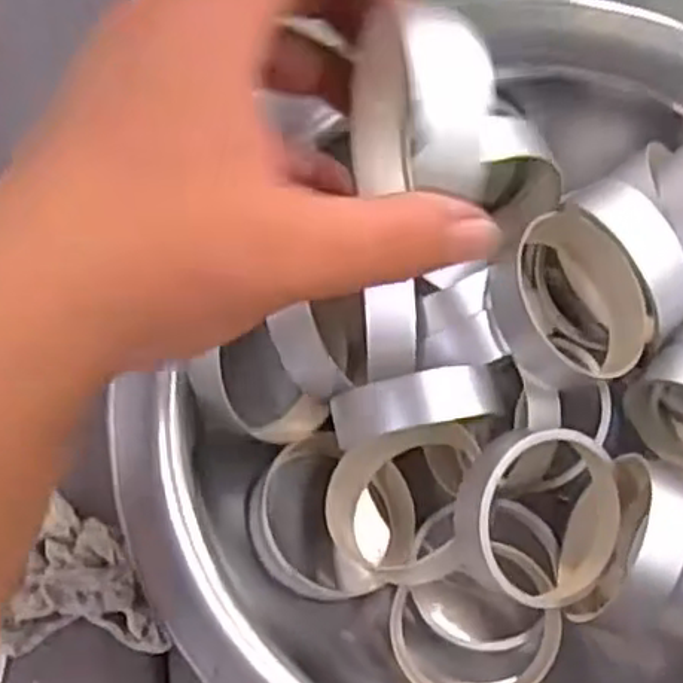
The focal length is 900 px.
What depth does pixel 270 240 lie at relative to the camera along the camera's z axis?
9.01 inches

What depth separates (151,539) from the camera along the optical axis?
1.104ft

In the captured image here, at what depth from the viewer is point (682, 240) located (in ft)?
1.058

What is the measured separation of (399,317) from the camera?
1.117ft

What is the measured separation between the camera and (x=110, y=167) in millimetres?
222

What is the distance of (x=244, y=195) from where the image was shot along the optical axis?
228mm

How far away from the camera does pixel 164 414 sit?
0.350 meters

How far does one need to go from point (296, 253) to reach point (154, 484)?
14.5 centimetres

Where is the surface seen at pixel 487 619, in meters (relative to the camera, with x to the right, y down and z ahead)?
(0.060, 0.116, 0.357)

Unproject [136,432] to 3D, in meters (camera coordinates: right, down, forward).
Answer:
(-0.072, 0.036, 0.345)

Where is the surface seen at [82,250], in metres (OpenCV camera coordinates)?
(-0.054, -0.017, 0.217)

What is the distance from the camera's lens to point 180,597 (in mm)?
331

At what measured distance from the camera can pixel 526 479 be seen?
13.51 inches
